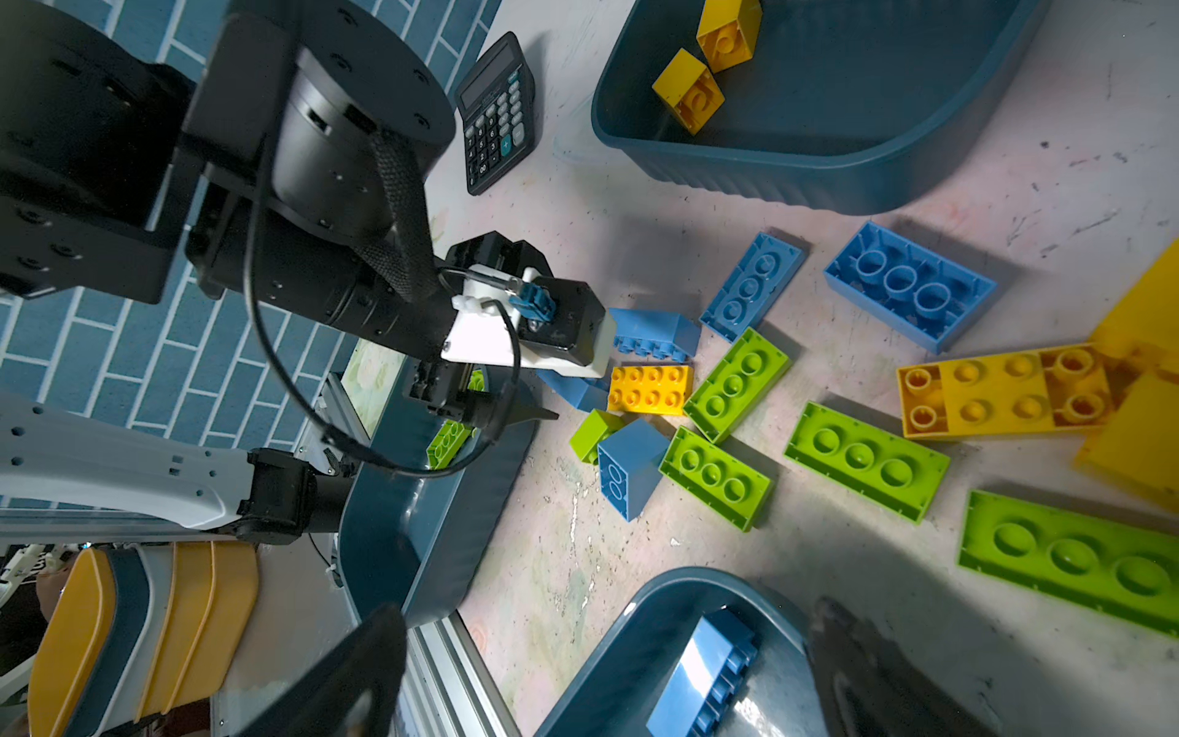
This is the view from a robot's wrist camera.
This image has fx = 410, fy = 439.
Would swinging the camera left bring the blue tub at pixel (861, 101) closer to the middle of the image?

no

For the part of the blue tub at pixel (861, 101) to be kept by the crop, which half of the frame should be trimmed off, right or left?

left

